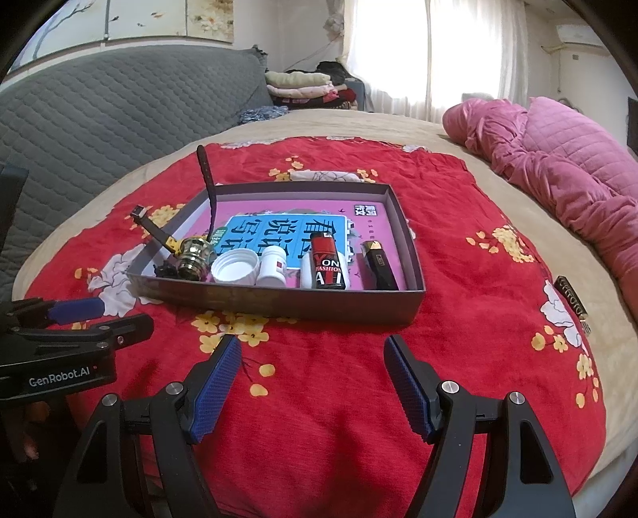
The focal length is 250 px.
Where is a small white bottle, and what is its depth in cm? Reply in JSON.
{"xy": [273, 256], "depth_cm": 23.0}
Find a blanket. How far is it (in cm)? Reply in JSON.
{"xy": [493, 324], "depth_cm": 18.6}
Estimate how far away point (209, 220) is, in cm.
34.3
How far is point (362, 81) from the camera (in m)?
2.052
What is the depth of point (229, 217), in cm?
34.6
